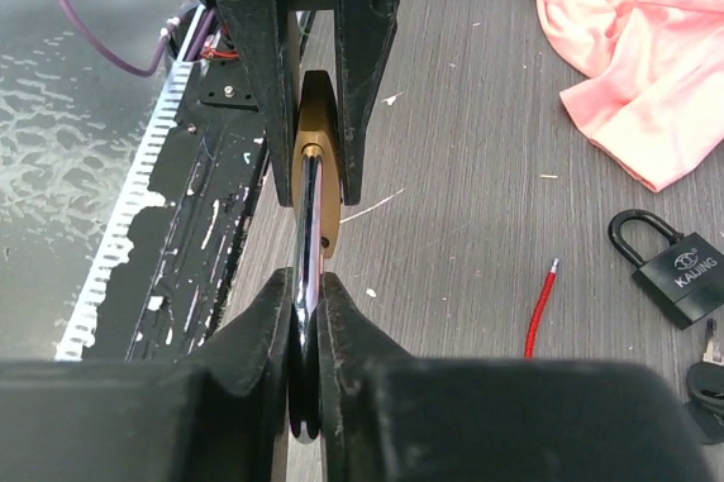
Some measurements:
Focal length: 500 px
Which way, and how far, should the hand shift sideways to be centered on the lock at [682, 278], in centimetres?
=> right 25.6 centimetres
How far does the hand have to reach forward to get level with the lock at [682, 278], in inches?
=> 4.1 inches
